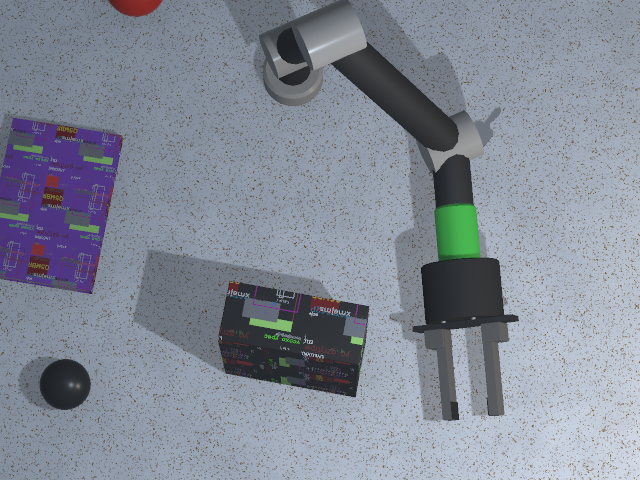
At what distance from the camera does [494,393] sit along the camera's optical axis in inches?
87.92

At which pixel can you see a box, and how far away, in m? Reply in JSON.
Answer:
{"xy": [293, 338], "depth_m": 2.205}

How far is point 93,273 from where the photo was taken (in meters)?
2.402

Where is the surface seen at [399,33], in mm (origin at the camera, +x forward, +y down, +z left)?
(2490, -243, -94)

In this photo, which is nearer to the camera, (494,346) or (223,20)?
(494,346)

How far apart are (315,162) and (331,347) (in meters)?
0.320

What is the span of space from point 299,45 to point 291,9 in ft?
1.364

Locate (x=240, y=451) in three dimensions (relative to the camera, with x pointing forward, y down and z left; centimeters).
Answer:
(236.6, 23.7, 8.9)

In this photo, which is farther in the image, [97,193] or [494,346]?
[97,193]

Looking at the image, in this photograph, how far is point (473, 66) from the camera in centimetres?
248.0

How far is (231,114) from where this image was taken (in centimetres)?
246.5

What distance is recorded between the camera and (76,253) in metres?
2.407

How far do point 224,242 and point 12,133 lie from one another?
27.6cm

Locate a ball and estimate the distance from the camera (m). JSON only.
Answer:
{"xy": [65, 384], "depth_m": 2.329}

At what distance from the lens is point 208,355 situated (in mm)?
2394

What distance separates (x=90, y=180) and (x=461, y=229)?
0.451 meters

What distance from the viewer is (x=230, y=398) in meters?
2.381

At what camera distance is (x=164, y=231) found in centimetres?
243.0
